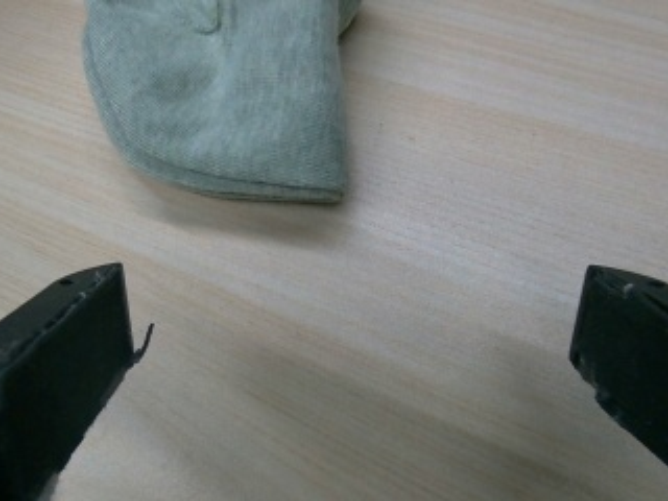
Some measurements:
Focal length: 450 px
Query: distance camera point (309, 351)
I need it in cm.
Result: 12.2 cm
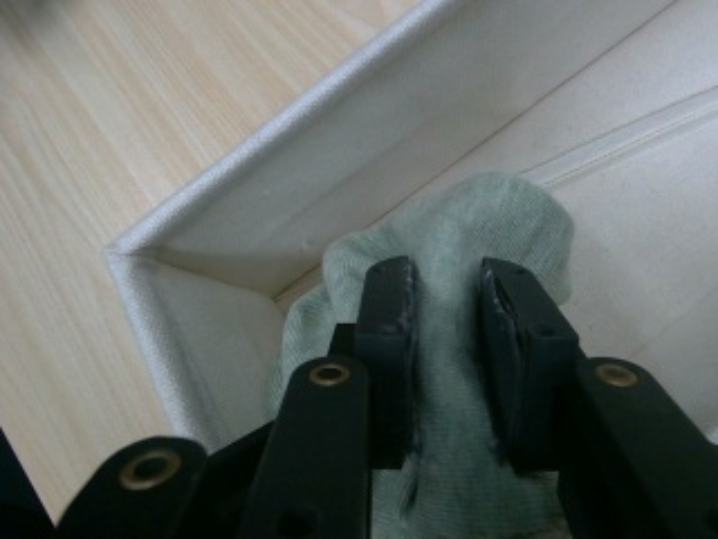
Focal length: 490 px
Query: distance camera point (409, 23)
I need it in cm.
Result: 10.2 cm
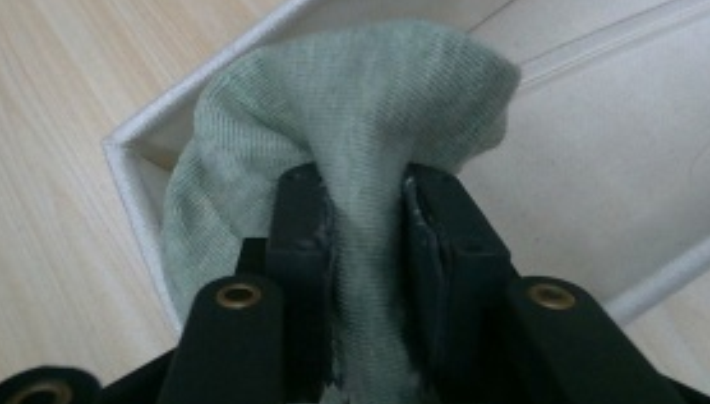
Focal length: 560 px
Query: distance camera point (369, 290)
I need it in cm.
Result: 9.2 cm
